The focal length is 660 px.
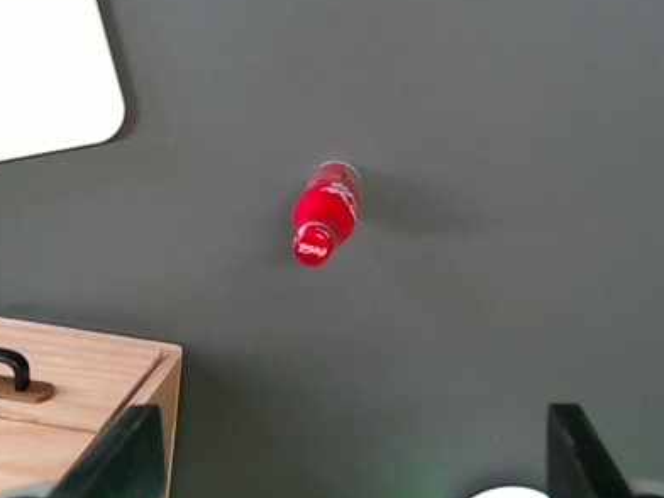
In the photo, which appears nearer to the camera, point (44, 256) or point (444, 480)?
point (44, 256)

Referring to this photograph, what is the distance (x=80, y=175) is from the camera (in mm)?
656

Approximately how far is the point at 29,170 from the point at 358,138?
12.72 inches

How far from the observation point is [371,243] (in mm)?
656

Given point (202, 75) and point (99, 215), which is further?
point (99, 215)

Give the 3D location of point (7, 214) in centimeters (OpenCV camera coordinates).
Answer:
(-32.1, -3.6, 67.5)

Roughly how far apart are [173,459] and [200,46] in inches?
17.49

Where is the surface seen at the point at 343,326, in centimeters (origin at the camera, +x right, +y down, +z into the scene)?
(1.3, 7.8, 68.7)

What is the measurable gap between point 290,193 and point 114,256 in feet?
0.627

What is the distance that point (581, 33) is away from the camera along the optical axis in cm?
57.7

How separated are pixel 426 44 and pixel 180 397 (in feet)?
1.464

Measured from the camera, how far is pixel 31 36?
61.7 centimetres

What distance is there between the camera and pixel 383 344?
0.690 m

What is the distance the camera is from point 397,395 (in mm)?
707

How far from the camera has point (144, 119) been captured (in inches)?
24.97

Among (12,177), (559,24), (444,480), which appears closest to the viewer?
(559,24)

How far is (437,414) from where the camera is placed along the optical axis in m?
0.711
